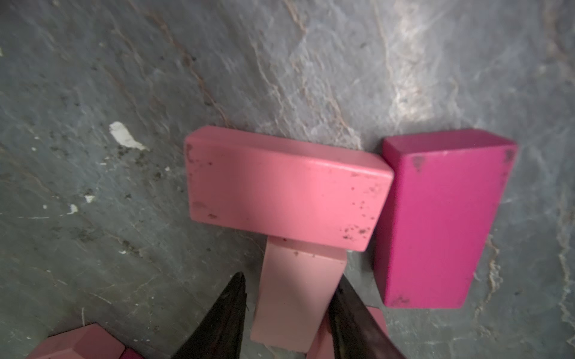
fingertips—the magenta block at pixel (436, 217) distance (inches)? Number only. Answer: 2.7
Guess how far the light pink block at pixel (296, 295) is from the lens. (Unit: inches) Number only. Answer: 3.0
